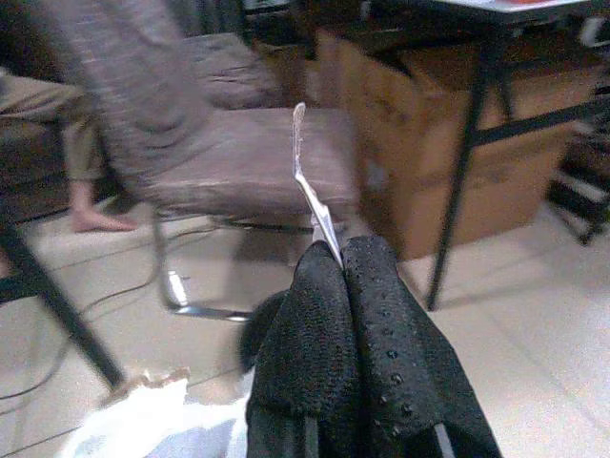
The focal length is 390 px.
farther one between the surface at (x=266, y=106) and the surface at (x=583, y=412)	the surface at (x=266, y=106)
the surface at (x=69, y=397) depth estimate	86.5 cm
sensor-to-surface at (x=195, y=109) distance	95.2 cm
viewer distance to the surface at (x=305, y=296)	7.0 cm
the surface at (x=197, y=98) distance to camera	97.3 cm
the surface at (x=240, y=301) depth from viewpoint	104.6 cm
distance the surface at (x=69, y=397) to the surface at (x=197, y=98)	75.7 cm
